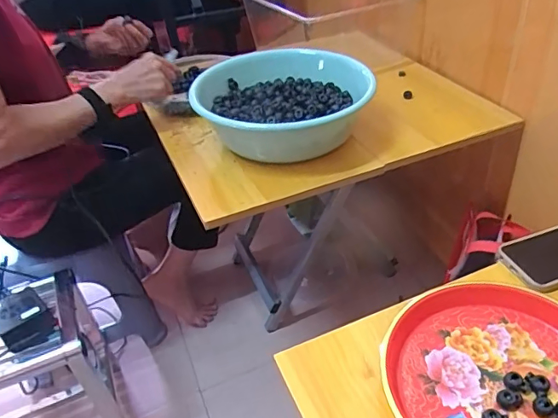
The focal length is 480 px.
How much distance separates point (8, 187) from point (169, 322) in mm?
473

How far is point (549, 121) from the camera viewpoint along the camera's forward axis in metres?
0.757

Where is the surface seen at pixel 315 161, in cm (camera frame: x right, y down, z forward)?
(6.0, -7.5, 77.0)

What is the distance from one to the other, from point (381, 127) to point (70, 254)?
0.601m

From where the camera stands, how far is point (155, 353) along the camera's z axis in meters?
1.071

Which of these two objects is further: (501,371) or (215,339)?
(215,339)

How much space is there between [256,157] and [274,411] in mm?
490

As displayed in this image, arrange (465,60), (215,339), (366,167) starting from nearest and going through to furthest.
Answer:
(366,167), (465,60), (215,339)

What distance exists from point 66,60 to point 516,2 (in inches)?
31.17

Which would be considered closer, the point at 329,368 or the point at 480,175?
the point at 329,368

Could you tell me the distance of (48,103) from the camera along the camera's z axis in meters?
0.703

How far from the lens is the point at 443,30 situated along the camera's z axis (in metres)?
0.900

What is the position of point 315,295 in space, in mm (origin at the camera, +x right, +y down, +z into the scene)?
(93, 218, 1202)

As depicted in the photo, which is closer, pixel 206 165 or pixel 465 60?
pixel 206 165

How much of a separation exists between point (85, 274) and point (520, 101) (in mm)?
835

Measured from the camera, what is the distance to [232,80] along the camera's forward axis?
0.843m

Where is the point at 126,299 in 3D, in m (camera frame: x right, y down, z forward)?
(-0.298, 0.180, 0.974)

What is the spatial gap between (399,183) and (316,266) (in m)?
0.296

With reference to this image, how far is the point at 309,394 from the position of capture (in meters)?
0.460

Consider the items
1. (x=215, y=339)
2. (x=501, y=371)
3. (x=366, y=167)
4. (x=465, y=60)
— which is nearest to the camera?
(x=501, y=371)

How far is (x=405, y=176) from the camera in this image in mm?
989

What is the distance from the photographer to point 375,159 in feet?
2.460

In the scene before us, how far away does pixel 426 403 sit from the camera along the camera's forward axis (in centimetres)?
42.8
